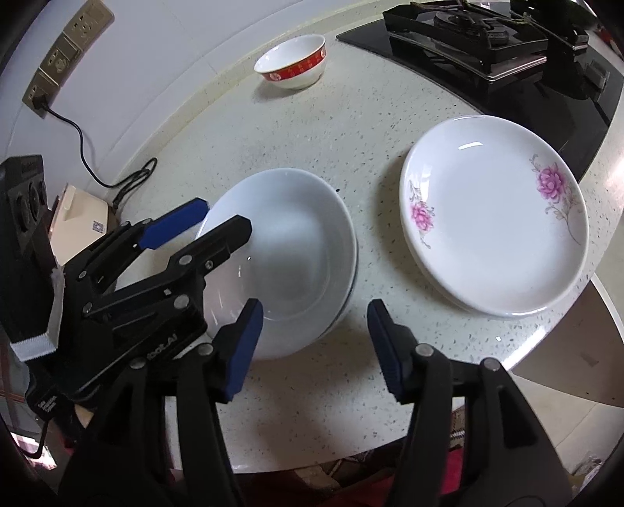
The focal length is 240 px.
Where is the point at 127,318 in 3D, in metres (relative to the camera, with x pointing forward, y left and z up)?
(0.071, 0.075, -0.030)

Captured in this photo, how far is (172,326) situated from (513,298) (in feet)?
0.567

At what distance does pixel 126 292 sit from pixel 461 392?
14.3cm

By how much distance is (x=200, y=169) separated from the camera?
1.021ft

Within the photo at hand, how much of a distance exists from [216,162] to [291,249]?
21.7 cm

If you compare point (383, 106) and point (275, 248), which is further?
point (383, 106)

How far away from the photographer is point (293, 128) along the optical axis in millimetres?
263

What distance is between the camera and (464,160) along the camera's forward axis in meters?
0.149

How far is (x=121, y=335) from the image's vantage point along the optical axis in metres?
0.067

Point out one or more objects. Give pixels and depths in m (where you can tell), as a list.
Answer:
- speckled counter [390,128]: 0.211 m
- plain white deep plate [296,241]: 0.159 m
- black cable [134,177]
- black gas hob [487,43]
- red band [292,66]

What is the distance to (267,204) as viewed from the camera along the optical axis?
156 mm

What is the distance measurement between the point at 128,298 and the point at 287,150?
0.220 metres

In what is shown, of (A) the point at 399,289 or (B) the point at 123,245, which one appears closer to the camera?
(B) the point at 123,245

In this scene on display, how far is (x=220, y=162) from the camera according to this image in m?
0.295

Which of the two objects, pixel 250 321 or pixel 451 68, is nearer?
pixel 250 321

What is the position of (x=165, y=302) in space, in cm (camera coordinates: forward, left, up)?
(8.0, 5.9, -2.3)

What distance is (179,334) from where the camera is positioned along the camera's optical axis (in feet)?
0.253

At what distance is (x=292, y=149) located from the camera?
0.817ft
